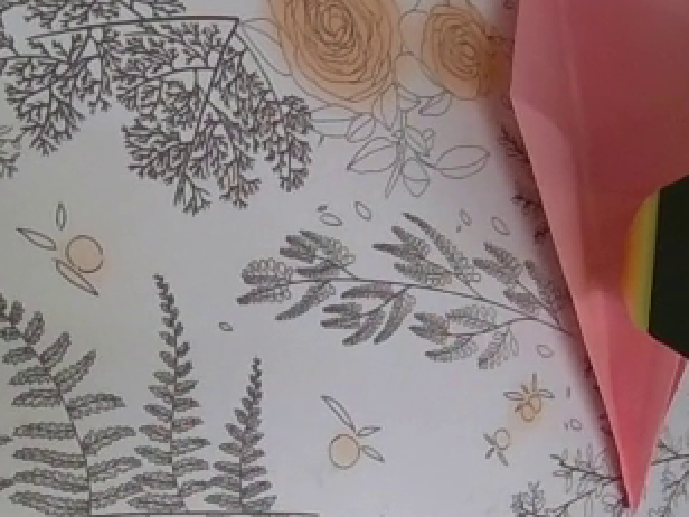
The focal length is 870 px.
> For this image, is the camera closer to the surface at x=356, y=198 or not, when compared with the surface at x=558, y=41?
yes
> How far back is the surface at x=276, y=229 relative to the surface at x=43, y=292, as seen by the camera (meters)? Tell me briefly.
Estimated 0.036 metres.
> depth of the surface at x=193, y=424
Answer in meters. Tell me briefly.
0.176 metres from the camera.
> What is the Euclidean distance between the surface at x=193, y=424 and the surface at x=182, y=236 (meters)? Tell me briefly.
Around 0.039 metres, point to point.
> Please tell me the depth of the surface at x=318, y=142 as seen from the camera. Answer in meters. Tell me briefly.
It's about 0.211 metres away.
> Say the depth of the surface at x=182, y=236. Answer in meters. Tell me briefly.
I'd say 0.184 metres.
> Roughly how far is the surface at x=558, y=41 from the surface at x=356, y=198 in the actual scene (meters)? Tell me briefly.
Close to 0.089 metres.
